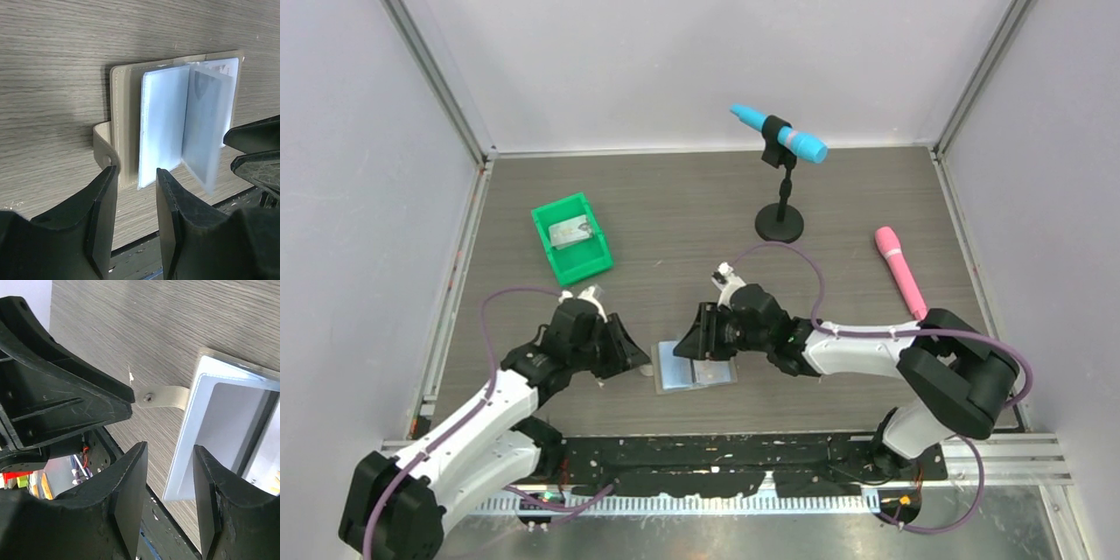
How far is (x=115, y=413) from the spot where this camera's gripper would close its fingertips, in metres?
0.061

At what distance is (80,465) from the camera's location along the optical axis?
465 millimetres

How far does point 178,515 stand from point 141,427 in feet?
0.355

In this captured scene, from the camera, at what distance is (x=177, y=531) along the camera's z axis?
0.267m

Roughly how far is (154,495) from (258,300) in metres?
0.226

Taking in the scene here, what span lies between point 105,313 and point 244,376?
251 millimetres

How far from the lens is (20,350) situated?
17.1 centimetres

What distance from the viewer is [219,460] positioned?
0.561ft

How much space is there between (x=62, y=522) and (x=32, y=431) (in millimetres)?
163

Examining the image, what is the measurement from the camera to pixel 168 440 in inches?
10.38

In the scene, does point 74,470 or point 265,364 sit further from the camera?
point 74,470

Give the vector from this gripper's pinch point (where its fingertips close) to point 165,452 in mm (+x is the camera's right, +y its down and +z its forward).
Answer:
(11, 18, 121)

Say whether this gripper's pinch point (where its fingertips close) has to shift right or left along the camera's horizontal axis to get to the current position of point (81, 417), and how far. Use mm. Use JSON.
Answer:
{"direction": "left", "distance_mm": 59}

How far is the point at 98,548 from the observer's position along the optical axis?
0.064 metres

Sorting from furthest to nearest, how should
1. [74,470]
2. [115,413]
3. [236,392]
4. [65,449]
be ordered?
[74,470]
[65,449]
[115,413]
[236,392]

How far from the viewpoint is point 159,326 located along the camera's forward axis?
254 millimetres

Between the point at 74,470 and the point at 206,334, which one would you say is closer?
the point at 206,334

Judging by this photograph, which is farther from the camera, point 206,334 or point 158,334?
point 158,334

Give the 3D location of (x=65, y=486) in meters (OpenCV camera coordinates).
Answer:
(-0.158, 0.144, 0.568)

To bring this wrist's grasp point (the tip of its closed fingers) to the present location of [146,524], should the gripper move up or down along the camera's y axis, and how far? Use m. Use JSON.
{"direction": "down", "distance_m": 0.113}

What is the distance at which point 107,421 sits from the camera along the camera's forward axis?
197mm

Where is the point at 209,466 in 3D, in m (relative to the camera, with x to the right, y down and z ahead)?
(0.029, 0.019, 0.102)

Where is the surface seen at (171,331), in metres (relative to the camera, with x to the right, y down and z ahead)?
(0.031, -0.085, 0.239)

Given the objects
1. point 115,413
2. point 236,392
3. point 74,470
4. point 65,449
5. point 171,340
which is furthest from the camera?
point 74,470

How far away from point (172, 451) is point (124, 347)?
142 millimetres

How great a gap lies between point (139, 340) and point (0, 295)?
0.405 meters

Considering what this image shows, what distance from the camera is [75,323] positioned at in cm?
42.9
